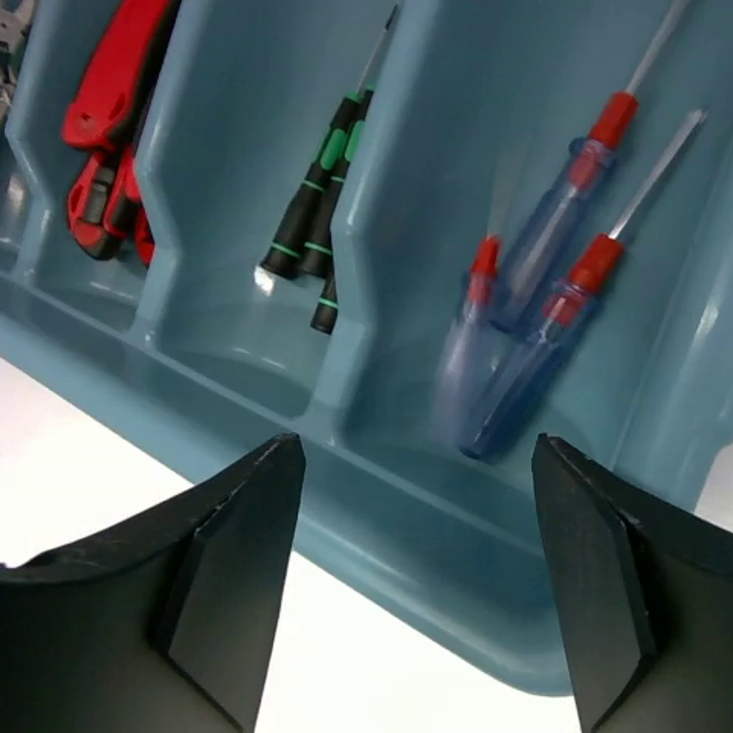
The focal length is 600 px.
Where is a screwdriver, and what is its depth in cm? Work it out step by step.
Pixel: (536, 358)
Opposite edges: (472, 456), (700, 111)
Apparent size = sqrt((700 - 472)^2 + (456 - 111)^2) = 414 px
Actual size: about 15.5 cm
Depth = focal length * actual size / apparent size = 600 * 15.5 / 414 = 22.5 cm
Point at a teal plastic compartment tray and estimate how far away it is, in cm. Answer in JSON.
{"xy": [194, 355], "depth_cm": 30.3}
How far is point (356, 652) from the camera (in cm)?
28.4
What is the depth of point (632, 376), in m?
0.224
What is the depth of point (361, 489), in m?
0.215
